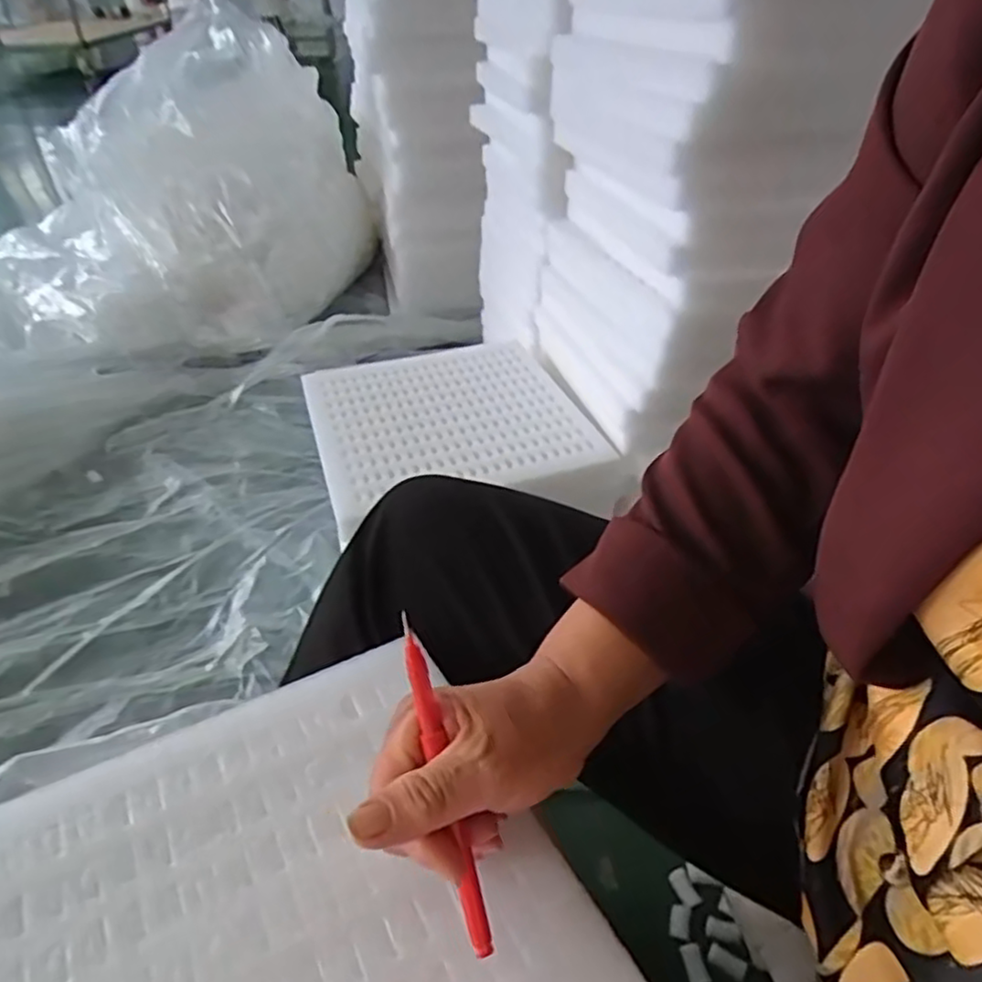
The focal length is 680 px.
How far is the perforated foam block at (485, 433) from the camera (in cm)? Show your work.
Edges: (326, 488), (621, 456)
Real size ≈ 39.0 cm
Size in pixels = √((621 − 326)² + (488 − 456)²) = 297 px
Depth = focal length × real size ÷ size in pixels = 680 × 39.0 ÷ 297 = 89.3 cm
